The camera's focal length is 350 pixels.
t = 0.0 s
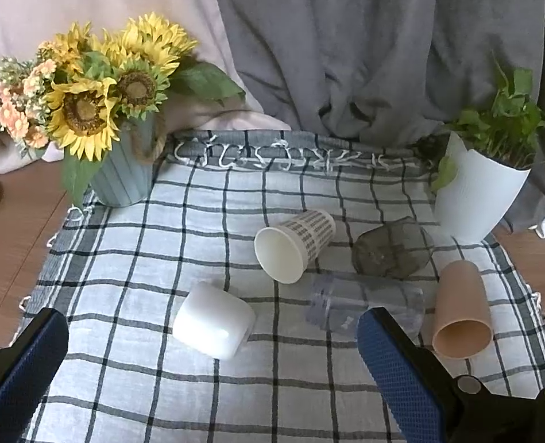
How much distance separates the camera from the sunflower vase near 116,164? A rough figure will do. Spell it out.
four hundred forty-five millimetres
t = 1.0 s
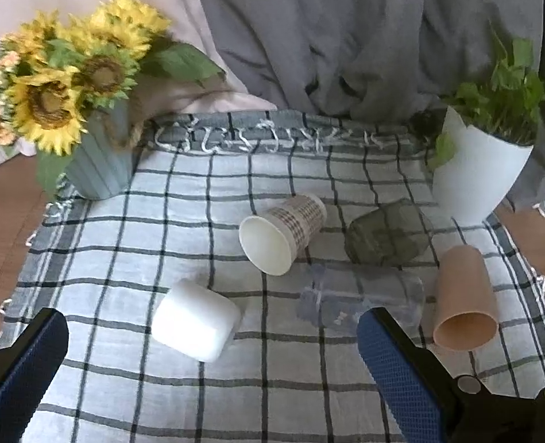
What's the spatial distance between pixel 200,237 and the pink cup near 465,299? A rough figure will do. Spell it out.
three hundred twenty millimetres
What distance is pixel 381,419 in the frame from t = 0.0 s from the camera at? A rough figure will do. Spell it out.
three hundred eleven millimetres
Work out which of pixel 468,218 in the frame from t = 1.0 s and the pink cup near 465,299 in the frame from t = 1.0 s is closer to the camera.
the pink cup near 465,299 in the frame from t = 1.0 s
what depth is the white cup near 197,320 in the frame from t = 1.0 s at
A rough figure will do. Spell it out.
two hundred ninety-five millimetres
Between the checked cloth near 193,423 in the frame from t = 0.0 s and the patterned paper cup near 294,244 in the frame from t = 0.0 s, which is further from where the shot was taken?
the patterned paper cup
